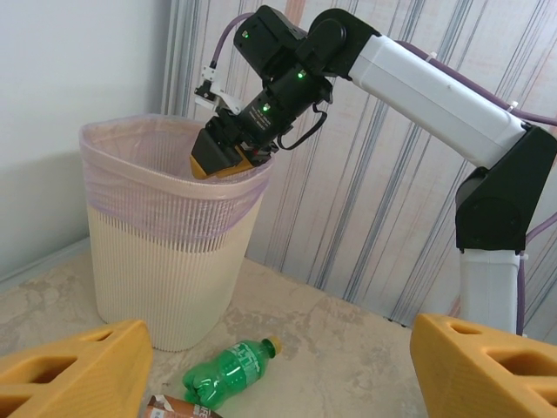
If this image were spun half a turn, would the gripper appear left of the green bottle at pixel <213, 380>? Answer: yes
What sign is the bin at pixel <171, 232>'s horizontal offset from centre if leftward counts as positive, positive or negative? Answer: positive
